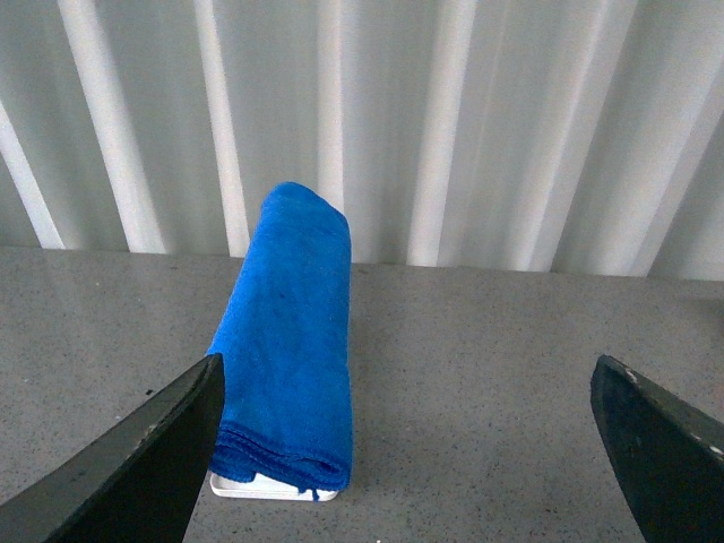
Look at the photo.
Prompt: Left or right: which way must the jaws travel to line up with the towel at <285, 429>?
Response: left

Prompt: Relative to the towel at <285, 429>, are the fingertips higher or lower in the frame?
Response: higher

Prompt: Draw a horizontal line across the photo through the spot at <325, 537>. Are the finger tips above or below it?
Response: above

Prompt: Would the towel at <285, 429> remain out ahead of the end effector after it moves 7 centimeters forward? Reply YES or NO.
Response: YES

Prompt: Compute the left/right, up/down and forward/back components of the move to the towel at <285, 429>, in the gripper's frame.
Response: 5.6 centimeters to the left; 15.2 centimeters down; 11.9 centimeters forward

